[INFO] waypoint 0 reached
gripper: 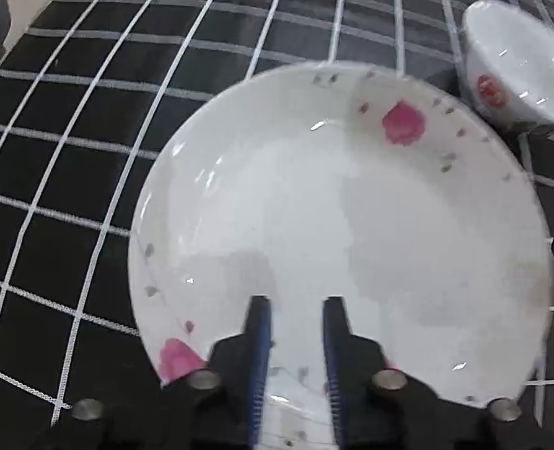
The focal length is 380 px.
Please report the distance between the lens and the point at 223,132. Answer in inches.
6.5
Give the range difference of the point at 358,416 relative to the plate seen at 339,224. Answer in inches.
-4.2
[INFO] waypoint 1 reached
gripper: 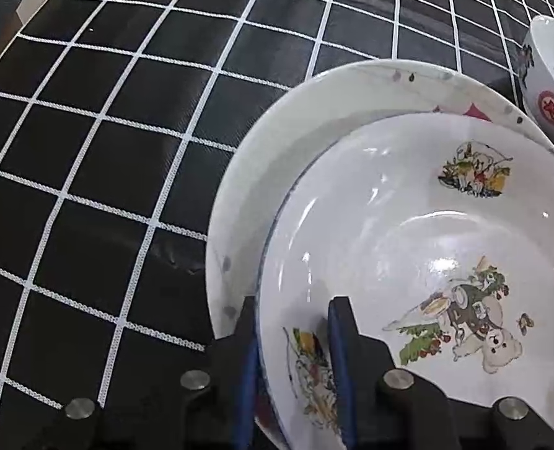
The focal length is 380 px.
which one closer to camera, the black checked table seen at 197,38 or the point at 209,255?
point at 209,255
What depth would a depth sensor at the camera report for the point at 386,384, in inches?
3.0
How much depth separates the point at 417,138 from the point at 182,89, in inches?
1.7
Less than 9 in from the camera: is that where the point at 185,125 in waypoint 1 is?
Yes
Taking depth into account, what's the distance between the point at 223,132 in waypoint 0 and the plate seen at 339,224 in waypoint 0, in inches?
2.7
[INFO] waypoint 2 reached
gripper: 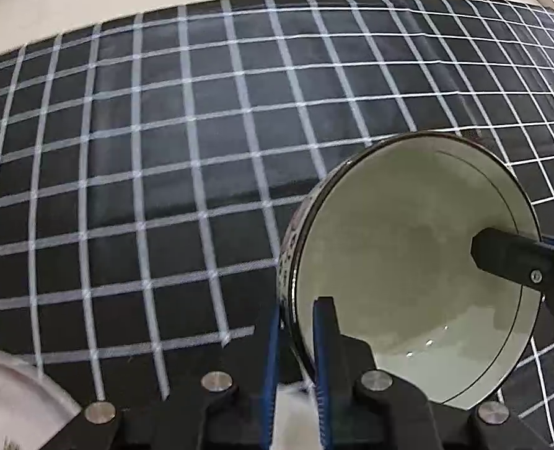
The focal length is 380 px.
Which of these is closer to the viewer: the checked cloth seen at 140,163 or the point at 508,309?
point at 508,309
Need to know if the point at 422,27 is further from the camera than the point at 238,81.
Yes
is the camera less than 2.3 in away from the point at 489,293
No
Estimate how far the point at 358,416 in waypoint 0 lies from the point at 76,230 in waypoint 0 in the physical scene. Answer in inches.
6.6
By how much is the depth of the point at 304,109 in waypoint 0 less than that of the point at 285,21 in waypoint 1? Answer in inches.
1.6
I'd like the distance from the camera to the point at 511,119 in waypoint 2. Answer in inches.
14.2
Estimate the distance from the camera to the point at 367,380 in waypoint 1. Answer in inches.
3.2
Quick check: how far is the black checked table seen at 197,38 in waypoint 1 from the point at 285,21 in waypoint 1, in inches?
2.3
